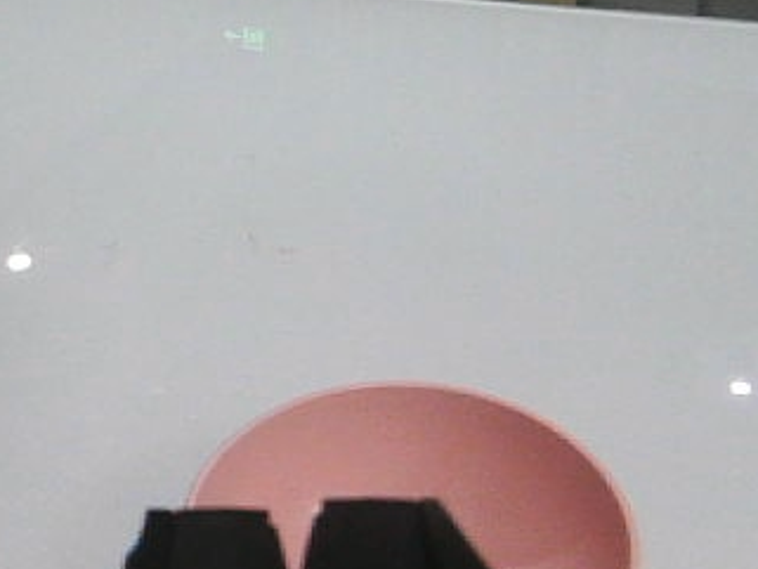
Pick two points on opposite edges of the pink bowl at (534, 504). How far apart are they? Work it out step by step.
Real size: about 13.0 cm
Opposite edges: (230, 443), (637, 559)
Size in the image = sqrt((637 - 230)^2 + (559 - 443)^2) = 423 px
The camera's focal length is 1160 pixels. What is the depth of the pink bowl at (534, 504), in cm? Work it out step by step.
Depth = focal length * real size / size in the image = 1160 * 13.0 / 423 = 35.7 cm
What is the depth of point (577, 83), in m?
0.753
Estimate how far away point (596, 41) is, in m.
0.813
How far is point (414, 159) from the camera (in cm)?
67.4
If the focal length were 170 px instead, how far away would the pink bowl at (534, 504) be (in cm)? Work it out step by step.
Depth = focal length * real size / size in the image = 170 * 13.0 / 423 = 5.2 cm
